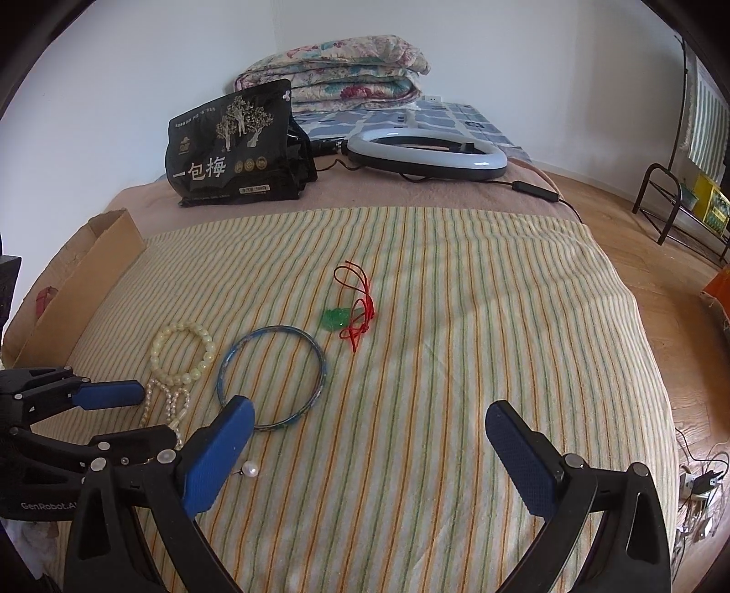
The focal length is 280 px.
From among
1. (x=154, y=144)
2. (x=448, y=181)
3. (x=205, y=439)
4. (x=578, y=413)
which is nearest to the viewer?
(x=205, y=439)

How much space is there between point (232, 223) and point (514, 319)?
29.0 centimetres

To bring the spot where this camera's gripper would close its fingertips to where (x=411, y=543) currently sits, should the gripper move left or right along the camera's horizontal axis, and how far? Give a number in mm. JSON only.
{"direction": "right", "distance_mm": 19}

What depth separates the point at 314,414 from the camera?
142 millimetres

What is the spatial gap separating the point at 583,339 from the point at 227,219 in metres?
0.359

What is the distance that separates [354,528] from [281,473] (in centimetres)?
4.6

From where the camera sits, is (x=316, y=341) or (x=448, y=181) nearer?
(x=316, y=341)

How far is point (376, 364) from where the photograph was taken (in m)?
0.159

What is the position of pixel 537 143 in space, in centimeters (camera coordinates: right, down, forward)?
(94.4, -96.7, 112.2)

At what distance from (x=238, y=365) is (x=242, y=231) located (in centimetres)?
16.5

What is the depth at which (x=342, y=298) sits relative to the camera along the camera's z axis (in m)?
0.192

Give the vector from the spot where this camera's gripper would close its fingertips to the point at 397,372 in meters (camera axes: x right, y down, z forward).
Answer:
(0.016, -0.006, 0.025)

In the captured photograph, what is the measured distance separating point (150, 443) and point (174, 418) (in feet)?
0.108

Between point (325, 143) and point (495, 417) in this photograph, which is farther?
point (325, 143)

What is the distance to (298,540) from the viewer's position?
0.327 feet

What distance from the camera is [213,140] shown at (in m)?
0.283

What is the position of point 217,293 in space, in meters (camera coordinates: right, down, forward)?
(-0.122, -0.019, 0.206)

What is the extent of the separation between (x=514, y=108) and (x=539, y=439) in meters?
1.637

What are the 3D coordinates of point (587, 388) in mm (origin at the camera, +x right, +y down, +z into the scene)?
(140, 45, 134)

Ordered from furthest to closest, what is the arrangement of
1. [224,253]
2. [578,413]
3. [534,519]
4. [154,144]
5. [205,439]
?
[154,144]
[224,253]
[578,413]
[534,519]
[205,439]

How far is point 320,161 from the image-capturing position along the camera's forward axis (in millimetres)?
396

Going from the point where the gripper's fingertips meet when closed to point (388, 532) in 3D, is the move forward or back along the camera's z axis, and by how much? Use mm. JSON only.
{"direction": "back", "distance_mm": 28}

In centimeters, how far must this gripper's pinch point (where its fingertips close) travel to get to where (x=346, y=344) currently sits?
4.7

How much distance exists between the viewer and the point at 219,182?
30.8 centimetres

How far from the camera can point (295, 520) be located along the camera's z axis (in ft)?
0.349

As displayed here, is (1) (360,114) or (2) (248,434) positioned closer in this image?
(2) (248,434)

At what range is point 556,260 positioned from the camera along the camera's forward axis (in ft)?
0.679
